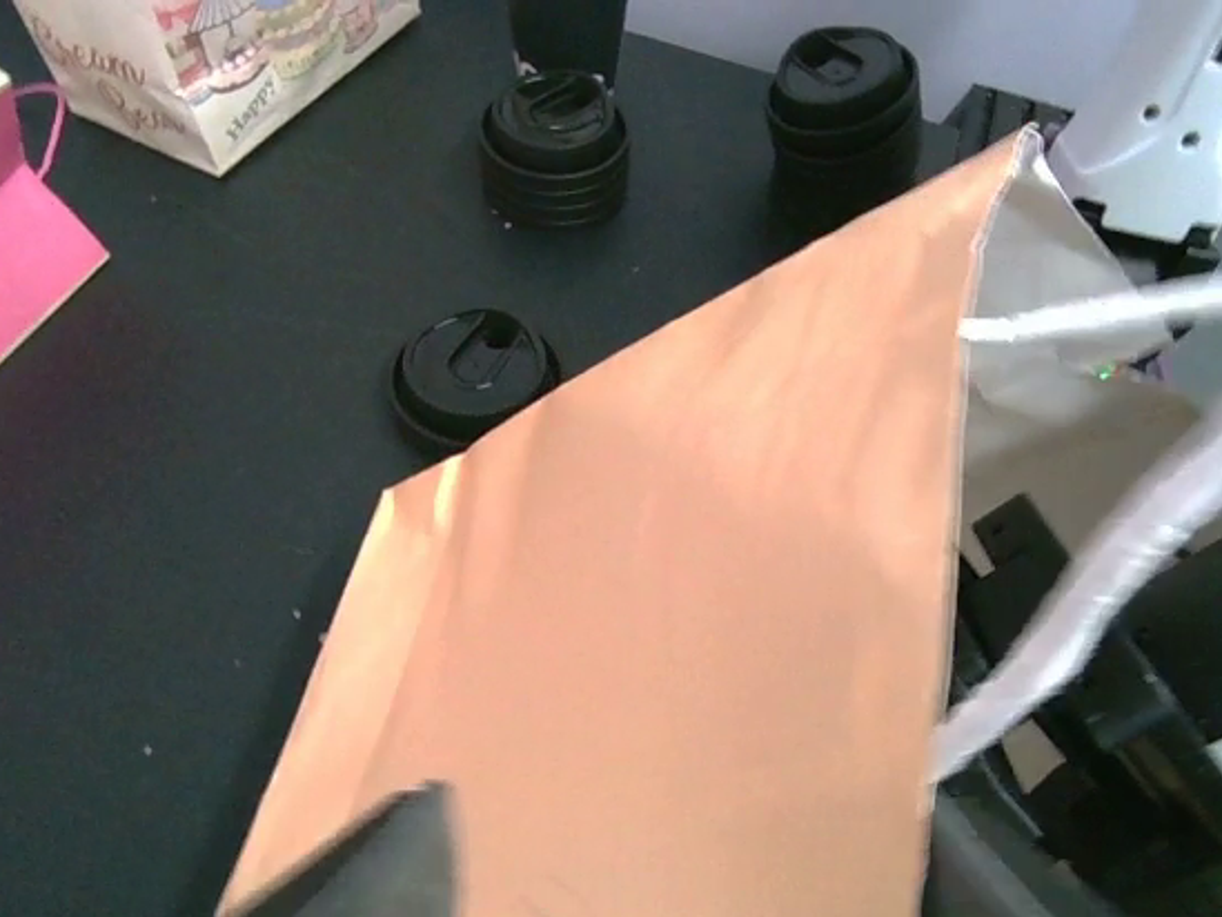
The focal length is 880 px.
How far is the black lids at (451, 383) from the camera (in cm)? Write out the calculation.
True size ~ 7.8 cm
Opposite edges: (400, 418), (529, 331)
Size in the image = sqrt((529 - 400)**2 + (418 - 331)**2) = 156 px
Depth = focal length * true size / size in the image = 880 * 7.8 / 156 = 44.0 cm
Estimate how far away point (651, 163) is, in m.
0.566
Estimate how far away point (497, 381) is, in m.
0.430
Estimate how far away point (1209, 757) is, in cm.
13.7
